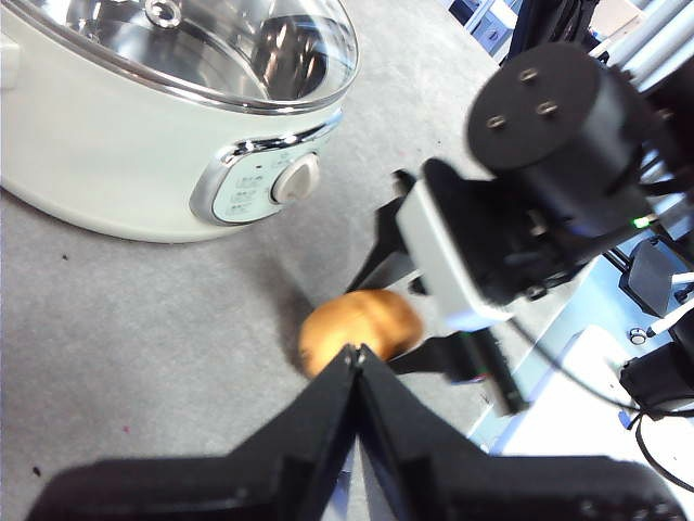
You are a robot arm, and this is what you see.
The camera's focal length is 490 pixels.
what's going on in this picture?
a robot gripper is at a roundish orange-brown object on a grey table, near a pale electric pot with a clear lid.
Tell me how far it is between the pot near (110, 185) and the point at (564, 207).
Approximately 23.0 cm.
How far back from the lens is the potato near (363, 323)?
Close to 31.3 cm.
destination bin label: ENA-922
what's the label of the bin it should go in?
ENA-922
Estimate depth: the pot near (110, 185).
26.7 cm, roughly.
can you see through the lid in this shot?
yes, it's clear
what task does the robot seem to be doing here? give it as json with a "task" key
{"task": "handling a roundish orange-brown object with a gripper on a grey table"}
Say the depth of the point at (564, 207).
Around 21.8 cm.
